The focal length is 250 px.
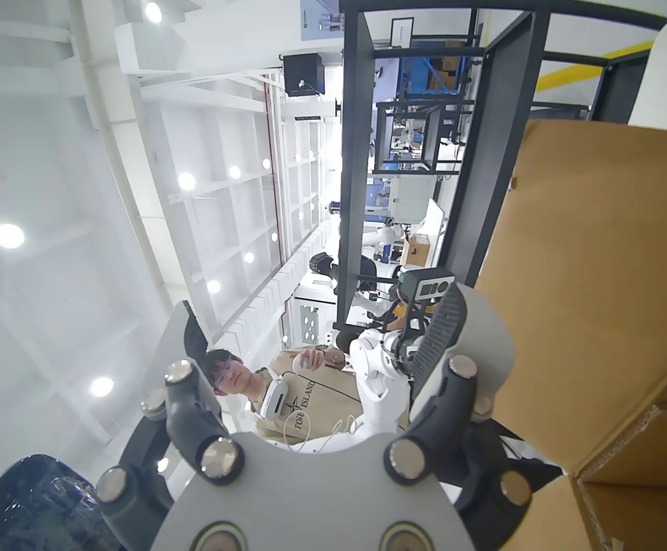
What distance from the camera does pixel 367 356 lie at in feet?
1.361

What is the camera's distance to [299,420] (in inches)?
35.81

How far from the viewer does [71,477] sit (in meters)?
0.363

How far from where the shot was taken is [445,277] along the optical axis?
1.068ft

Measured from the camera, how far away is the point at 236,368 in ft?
3.424

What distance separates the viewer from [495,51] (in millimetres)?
559

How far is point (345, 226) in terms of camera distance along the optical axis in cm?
66.9

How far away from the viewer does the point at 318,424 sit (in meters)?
0.882

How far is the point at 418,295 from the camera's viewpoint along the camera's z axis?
0.322 meters
